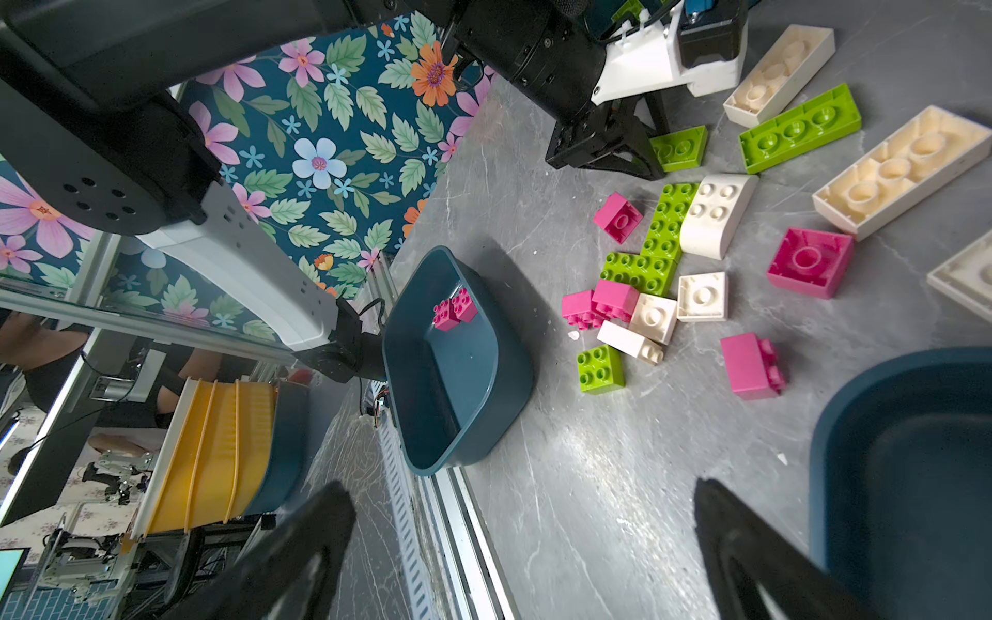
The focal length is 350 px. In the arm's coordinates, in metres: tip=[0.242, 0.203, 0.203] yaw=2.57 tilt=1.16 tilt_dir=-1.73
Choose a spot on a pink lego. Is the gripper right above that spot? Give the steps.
Pink lego: pixel (814, 254)
Where the gripper would land: (722, 505)
Gap right in the image ≈ 0.092 m
Gap up in the image ≈ 0.122 m
Image right, in the arm's axes = (cos(yaw), sin(yaw)) = (cos(2.57), sin(2.57)) = (-0.841, 0.541)
Image up, in the arm's axes = (-sin(yaw), cos(yaw)) = (-0.541, -0.841)
Move = gap right × image right + gap up × image up = 0.092 × (-0.841, 0.541) + 0.122 × (-0.541, -0.841) = (-0.143, -0.053) m
New position = tip + move = (0.242, 0.203) + (-0.143, -0.053) = (0.099, 0.150) m
Distance to move = √((-0.143)² + (-0.053)²) = 0.153 m
Lined up (within 0.02 m)? 0.153 ≥ 0.02, so no
